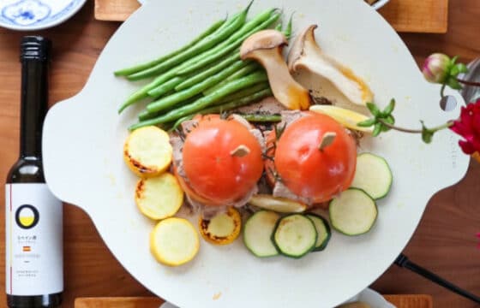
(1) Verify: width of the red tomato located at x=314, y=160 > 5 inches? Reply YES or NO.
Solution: NO
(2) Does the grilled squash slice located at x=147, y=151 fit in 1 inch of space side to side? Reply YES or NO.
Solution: NO
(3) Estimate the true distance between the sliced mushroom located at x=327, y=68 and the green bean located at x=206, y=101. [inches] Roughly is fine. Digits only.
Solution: 4
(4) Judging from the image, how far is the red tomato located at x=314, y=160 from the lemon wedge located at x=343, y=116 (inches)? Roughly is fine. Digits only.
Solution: 3
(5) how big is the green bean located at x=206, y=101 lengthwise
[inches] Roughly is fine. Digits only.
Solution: 5
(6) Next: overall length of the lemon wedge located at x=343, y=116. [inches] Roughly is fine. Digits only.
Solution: 2
